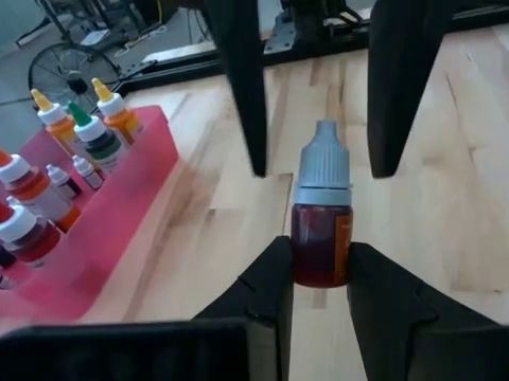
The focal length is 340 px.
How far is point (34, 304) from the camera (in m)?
0.274
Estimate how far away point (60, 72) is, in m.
2.321
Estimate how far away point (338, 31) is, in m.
0.561
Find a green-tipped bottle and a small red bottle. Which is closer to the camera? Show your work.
Green-tipped bottle: at (102, 143), depth ≈ 36.2 cm
Small red bottle: at (321, 210), depth ≈ 9.5 cm
Compare the depths: 9.5 < 36.2
Answer: small red bottle
